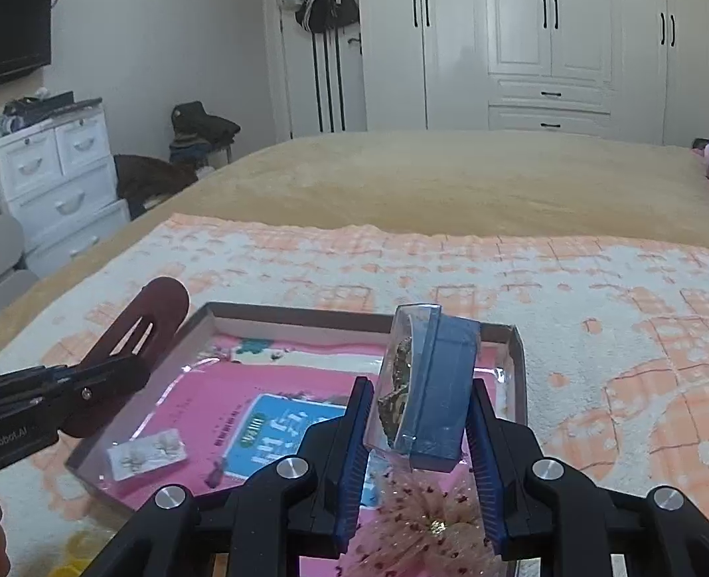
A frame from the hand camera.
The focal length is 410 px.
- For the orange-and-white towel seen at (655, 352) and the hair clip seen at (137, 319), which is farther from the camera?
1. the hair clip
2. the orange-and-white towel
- 2
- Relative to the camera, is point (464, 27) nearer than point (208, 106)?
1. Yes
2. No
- 1
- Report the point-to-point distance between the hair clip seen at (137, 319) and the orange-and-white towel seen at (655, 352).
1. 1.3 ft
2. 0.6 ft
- 1
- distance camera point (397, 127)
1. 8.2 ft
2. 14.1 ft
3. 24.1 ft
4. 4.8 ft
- 1
